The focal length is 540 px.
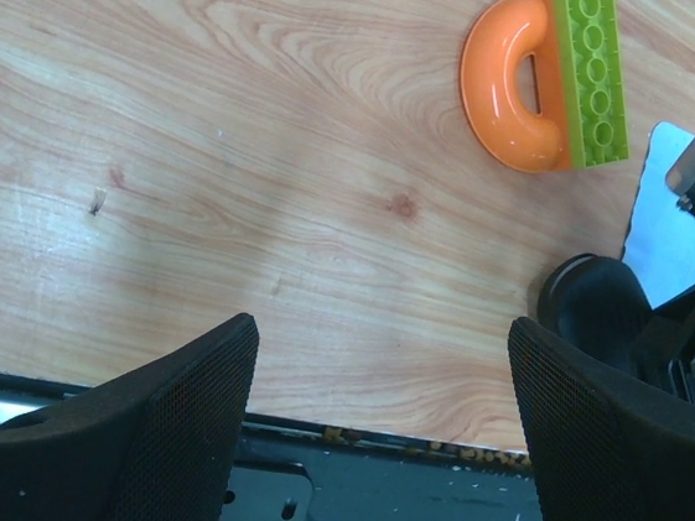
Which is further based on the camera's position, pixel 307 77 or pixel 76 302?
pixel 307 77

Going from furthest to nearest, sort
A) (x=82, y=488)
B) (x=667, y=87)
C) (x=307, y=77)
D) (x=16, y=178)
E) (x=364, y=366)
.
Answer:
(x=667, y=87), (x=364, y=366), (x=307, y=77), (x=16, y=178), (x=82, y=488)

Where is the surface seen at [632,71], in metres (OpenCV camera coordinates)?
(0.172, -0.114, 0.310)

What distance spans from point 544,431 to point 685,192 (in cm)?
11.3

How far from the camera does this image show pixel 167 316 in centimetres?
23.8

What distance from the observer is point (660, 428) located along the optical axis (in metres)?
0.07

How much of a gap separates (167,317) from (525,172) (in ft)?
0.64

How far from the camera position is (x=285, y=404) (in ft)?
0.85

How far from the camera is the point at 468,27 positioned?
0.27 metres

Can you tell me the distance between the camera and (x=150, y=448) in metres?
0.09

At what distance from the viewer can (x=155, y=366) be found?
0.11 m

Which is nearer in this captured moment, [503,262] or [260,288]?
[260,288]

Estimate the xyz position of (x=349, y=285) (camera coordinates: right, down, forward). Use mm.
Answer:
(2, 12, 264)

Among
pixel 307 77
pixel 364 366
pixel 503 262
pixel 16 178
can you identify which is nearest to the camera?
pixel 16 178

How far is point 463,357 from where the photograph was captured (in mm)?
289

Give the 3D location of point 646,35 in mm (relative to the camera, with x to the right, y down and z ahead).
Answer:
(181, -137, 311)

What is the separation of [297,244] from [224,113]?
0.218 ft

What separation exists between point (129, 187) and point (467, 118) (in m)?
0.17

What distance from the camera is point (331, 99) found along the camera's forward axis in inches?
9.93

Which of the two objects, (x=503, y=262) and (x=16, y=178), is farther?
(x=503, y=262)

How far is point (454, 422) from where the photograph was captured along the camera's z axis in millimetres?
291

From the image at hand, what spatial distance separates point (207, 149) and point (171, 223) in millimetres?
36

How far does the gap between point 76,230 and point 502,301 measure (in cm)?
21.2
